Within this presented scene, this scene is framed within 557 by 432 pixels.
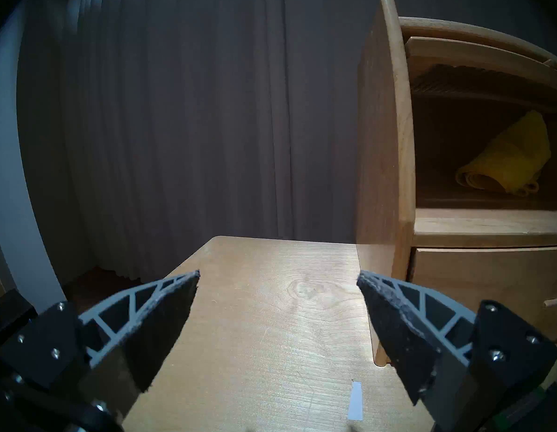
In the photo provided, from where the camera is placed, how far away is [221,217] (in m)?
1.234

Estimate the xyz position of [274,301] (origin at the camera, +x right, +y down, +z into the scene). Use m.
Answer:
(-0.007, 0.139, 0.365)

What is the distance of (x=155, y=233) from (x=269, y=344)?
4.468 ft

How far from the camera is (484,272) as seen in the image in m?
0.179

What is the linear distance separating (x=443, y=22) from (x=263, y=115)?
2.942ft

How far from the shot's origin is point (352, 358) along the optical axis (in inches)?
10.15

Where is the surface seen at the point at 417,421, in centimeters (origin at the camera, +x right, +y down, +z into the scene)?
(13.4, 20.1, 17.2)

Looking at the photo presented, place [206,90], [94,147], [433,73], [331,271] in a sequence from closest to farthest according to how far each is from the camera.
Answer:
[433,73] < [331,271] < [206,90] < [94,147]

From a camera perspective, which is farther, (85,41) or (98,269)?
(98,269)

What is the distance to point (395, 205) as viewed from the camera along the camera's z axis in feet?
0.631

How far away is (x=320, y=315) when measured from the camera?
0.329m

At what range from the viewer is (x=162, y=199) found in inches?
51.43

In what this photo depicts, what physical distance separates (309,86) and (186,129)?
0.646 m

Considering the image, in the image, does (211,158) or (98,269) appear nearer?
(211,158)

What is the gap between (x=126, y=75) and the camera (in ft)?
3.711

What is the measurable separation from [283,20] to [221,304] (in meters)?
1.114

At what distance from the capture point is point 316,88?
3.018 feet

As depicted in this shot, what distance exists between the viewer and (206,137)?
3.649 ft

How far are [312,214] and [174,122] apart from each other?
858 millimetres

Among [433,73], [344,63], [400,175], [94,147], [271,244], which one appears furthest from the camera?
[94,147]

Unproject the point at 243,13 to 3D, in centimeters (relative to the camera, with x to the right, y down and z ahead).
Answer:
(-16.0, -91.1, 89.2)

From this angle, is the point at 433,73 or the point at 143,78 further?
the point at 143,78
